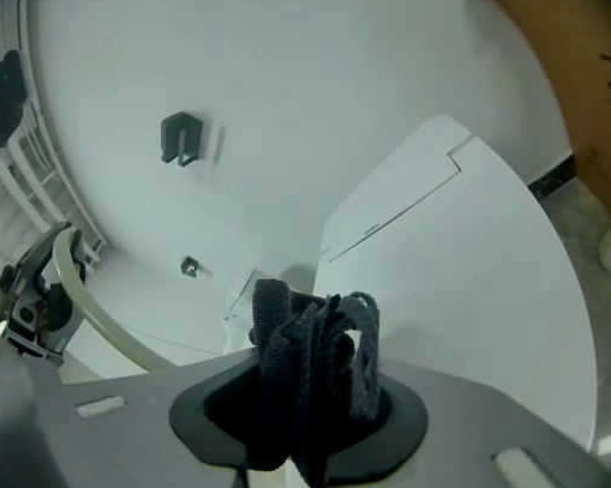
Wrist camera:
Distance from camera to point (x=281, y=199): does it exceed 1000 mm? No.
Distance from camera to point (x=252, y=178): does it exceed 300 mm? Yes.
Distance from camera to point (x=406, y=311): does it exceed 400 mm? No.
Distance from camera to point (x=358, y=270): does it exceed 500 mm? No.
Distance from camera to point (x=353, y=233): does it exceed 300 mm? Yes.
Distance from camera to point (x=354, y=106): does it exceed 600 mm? No.
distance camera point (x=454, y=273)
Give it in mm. 143 mm.
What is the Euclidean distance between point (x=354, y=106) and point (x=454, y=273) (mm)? 436 mm.
